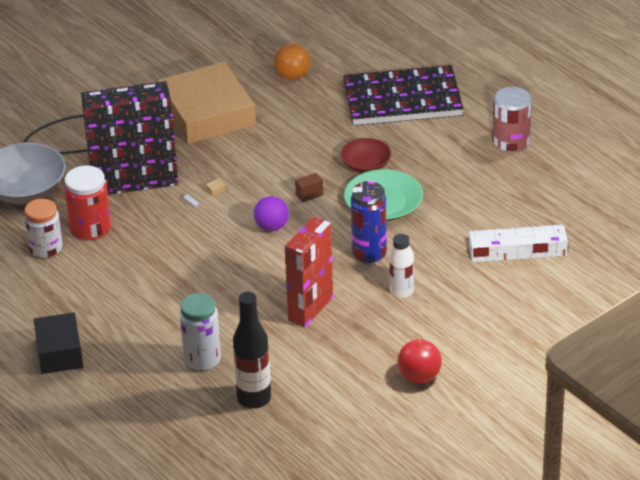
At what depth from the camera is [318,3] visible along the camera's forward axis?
16.084 feet

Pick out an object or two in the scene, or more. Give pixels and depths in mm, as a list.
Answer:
- box (58, 343): 4031 mm
- book (403, 95): 4615 mm

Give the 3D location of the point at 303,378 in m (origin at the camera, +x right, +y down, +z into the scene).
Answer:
(-0.029, 0.243, 4.017)

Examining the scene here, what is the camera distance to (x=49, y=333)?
4.052m

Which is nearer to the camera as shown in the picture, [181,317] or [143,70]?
[181,317]

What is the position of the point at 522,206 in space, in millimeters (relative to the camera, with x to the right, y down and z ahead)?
(386, -64, 4361)

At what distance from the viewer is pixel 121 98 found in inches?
169.64

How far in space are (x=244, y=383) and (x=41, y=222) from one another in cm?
56.2

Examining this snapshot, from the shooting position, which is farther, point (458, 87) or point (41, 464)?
point (458, 87)

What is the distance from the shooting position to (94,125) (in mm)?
4312

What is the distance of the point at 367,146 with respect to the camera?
14.751 feet

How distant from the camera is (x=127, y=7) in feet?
16.115

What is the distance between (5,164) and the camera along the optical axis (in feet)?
14.652

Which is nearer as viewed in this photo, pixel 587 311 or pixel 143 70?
pixel 587 311

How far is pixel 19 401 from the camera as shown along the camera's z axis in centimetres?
399.4

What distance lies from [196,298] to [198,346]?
8.4 centimetres

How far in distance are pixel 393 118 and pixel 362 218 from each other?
45.1 cm

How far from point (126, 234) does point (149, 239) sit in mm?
47
